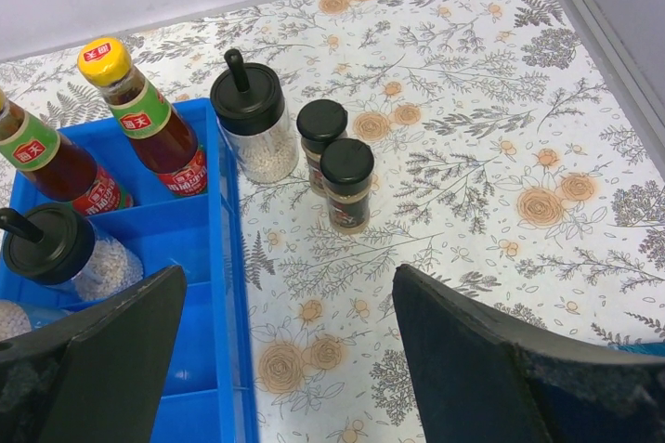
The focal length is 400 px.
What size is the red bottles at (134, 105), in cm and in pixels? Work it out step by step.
Physical span ≈ 15.3 cm
Edge pixels: (86, 47), (203, 190)
Apparent span = √((203 − 86)² + (190 − 47)²) = 185 px
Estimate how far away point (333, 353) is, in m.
0.349
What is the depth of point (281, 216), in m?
0.410
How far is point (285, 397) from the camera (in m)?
0.341
